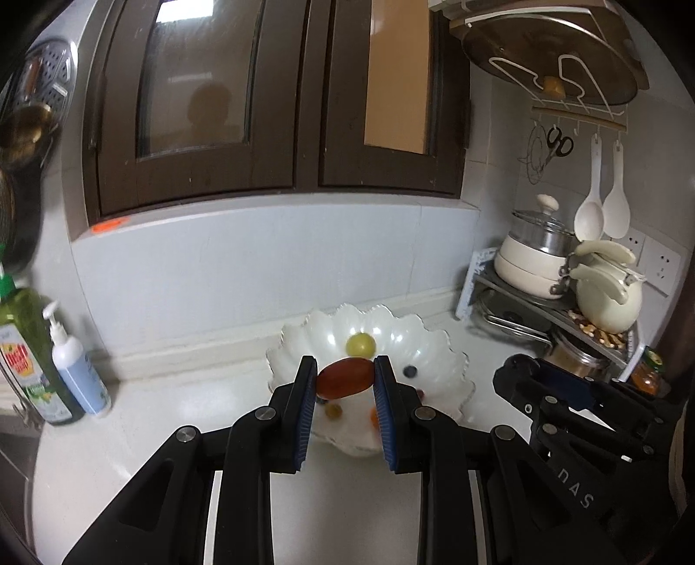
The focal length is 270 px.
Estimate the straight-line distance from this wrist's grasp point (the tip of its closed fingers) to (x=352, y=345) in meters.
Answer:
0.29

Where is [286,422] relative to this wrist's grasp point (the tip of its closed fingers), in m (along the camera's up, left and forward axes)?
(-0.005, 0.018, -0.056)

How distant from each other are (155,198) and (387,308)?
437 mm

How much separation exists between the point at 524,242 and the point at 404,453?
0.50m

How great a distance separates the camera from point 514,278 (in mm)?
434

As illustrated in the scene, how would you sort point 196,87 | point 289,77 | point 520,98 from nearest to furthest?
point 196,87 < point 289,77 < point 520,98

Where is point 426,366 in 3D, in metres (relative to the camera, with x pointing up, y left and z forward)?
(-0.115, -0.132, 0.407)

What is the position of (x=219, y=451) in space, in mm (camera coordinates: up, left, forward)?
(-46, 37, 62)

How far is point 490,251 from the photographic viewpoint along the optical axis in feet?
1.68

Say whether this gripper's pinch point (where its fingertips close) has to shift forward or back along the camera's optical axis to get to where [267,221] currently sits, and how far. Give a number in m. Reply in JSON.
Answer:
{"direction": "forward", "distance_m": 0.228}

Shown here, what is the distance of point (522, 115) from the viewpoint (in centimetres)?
40.1

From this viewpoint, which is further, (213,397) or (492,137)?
(492,137)

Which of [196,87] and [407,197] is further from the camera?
[407,197]

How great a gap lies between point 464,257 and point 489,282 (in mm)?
122

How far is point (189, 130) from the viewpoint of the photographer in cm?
30.3

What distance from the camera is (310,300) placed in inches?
17.79

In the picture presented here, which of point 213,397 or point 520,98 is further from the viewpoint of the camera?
point 520,98

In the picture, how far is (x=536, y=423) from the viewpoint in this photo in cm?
8.7

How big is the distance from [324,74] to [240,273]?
362 mm

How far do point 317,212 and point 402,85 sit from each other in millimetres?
334

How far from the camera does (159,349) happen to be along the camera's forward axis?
360mm

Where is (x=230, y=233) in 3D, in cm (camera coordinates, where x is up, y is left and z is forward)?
(8.5, 15.8, 34.2)

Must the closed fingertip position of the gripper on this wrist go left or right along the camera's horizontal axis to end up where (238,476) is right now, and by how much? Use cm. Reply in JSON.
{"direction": "left", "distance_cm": 2.5}

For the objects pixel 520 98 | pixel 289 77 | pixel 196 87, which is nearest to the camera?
pixel 196 87

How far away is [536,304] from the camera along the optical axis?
0.40 m

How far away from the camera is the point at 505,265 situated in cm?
45.2

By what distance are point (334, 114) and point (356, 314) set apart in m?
0.35
